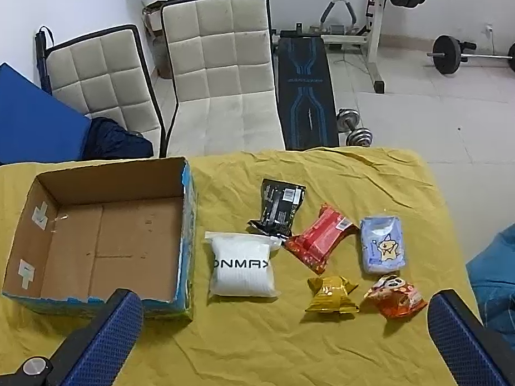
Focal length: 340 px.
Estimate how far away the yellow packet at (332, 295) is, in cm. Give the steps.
Real span ≈ 6.0 cm
Edge pixels: (331, 314), (334, 275)
Span in the image = sqrt((334 - 331)^2 + (314 - 275)^2) = 39 px
Depth = focal length * real span / span in the image = 340 * 6.0 / 39 = 52.3 cm
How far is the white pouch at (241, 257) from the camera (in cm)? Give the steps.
Real span ≈ 10.5 cm
Edge pixels: (240, 297), (243, 233)
Span in the image = sqrt((243 - 240)^2 + (297 - 233)^2) = 64 px
Depth = focal length * real span / span in the image = 340 * 10.5 / 64 = 55.8 cm
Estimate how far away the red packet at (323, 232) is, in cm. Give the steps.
Real span ≈ 11.1 cm
Edge pixels: (300, 261), (341, 213)
Span in the image = sqrt((341 - 300)^2 + (261 - 213)^2) = 63 px
Depth = focal length * real span / span in the image = 340 * 11.1 / 63 = 59.9 cm
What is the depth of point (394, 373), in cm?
45.6
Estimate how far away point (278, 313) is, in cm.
52.4
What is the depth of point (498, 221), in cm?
146.8
